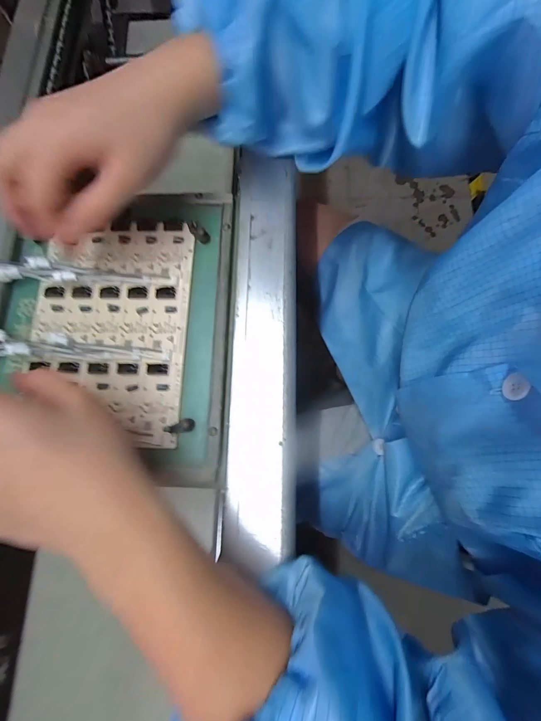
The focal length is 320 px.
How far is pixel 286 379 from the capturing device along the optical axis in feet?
0.79

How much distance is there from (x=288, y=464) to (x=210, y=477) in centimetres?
5.5

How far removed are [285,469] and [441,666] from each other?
0.13 meters

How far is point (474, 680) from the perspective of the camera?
162 millimetres

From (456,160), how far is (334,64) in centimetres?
16.2

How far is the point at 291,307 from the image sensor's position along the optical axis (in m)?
0.25

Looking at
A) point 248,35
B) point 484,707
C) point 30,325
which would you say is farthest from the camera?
point 30,325

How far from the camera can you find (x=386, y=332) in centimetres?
45.8

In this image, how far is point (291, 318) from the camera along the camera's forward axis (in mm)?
252

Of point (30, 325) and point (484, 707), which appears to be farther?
point (30, 325)

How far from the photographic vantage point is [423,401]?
0.29m

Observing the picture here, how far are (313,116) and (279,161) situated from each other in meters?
0.05

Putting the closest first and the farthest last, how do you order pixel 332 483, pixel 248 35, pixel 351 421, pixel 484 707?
1. pixel 484 707
2. pixel 248 35
3. pixel 332 483
4. pixel 351 421

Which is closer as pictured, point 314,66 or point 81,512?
point 81,512

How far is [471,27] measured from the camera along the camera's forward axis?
19.6 centimetres

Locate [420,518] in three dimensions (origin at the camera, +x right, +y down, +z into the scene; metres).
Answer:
(0.172, 0.181, 0.365)

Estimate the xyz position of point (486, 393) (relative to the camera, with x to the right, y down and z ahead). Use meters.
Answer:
(0.164, 0.025, 0.242)

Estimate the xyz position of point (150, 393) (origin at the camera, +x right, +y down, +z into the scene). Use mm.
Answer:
(-94, 26, 250)

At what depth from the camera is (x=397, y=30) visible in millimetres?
233

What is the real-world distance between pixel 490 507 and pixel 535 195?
201 millimetres

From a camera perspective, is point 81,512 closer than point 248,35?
Yes

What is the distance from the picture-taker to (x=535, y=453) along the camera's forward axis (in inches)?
7.41

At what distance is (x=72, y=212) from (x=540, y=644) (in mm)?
390
